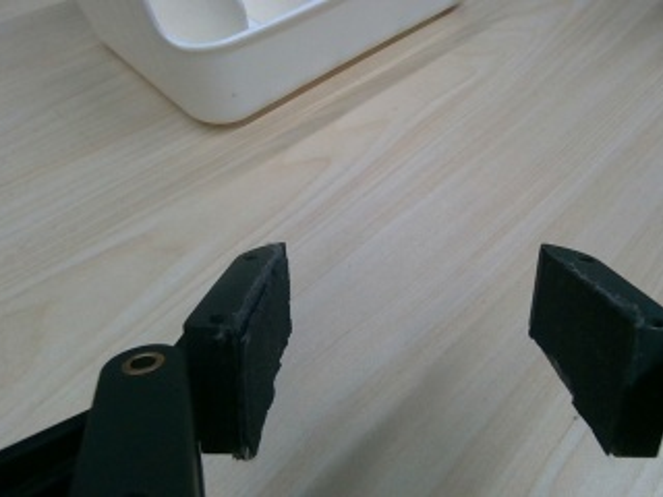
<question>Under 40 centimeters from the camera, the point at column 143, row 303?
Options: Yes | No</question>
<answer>Yes</answer>
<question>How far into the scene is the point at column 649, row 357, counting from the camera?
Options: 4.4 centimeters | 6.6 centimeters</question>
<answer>6.6 centimeters</answer>
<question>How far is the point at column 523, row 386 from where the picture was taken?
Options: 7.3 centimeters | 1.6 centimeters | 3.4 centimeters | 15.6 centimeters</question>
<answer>15.6 centimeters</answer>
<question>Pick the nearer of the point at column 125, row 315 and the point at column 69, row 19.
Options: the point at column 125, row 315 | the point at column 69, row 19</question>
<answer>the point at column 125, row 315</answer>
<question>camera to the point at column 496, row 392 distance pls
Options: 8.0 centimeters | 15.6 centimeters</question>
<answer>15.6 centimeters</answer>
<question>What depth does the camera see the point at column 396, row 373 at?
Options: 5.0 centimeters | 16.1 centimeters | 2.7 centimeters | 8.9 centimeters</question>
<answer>16.1 centimeters</answer>
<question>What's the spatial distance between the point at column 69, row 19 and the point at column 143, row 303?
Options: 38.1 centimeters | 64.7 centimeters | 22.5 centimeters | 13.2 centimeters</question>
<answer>22.5 centimeters</answer>
